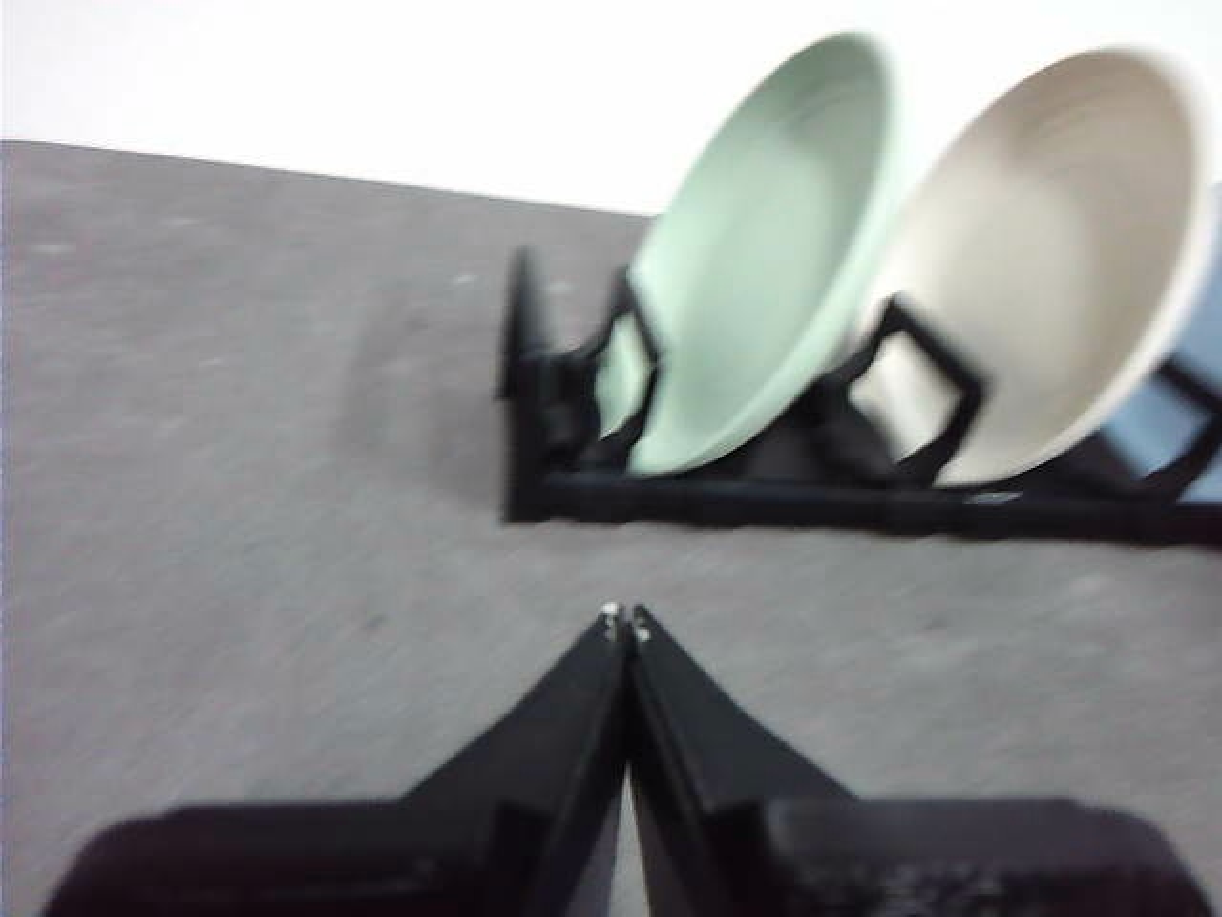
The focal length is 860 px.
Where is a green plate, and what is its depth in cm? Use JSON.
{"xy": [753, 272], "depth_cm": 40.3}
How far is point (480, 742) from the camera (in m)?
0.09
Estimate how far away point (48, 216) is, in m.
0.54
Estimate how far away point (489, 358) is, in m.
0.48
